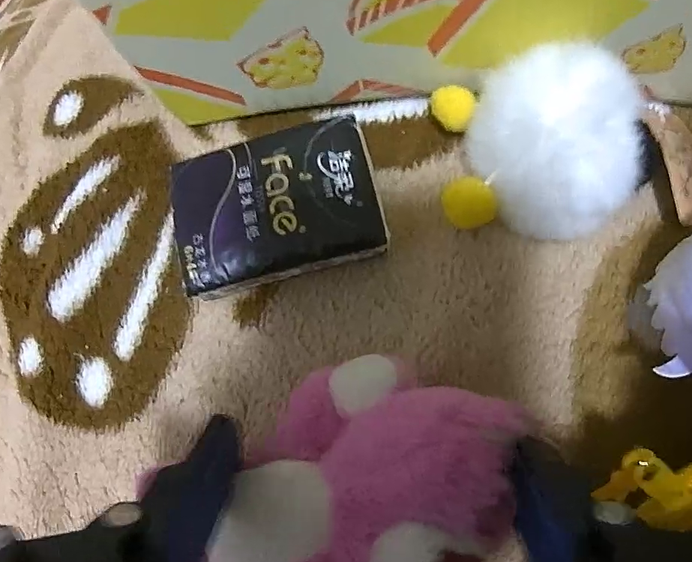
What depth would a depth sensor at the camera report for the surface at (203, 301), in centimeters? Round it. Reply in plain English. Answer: Estimated at 15 cm.
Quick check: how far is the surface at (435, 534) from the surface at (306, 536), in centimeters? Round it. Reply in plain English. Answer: Looks like 3 cm.
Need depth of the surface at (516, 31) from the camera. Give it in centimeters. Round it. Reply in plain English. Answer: Approximately 12 cm.
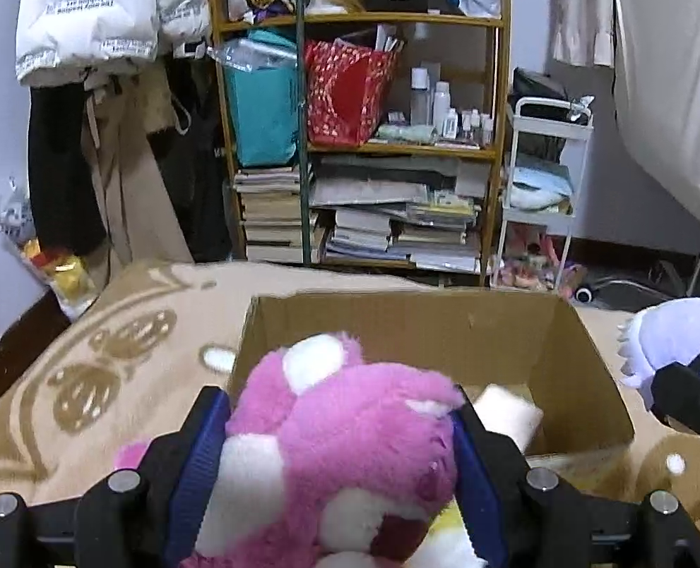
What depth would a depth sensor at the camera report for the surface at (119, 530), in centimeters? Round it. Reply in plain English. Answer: Estimated at 6 cm.
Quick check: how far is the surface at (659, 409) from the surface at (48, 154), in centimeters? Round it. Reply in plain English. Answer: Looks like 112 cm.
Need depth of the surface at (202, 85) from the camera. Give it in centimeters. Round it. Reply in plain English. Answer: Approximately 109 cm.
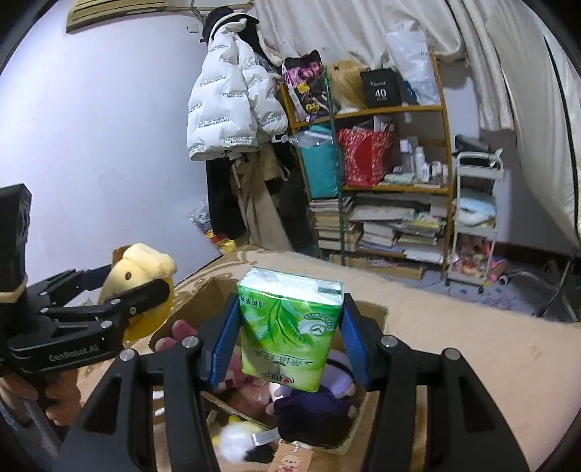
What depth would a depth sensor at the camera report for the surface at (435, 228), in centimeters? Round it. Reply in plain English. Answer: Estimated at 81 cm.
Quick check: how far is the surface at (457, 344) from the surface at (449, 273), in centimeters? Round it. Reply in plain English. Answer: Looks like 74 cm.
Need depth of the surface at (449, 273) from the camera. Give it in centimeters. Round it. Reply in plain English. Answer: Approximately 80 cm.
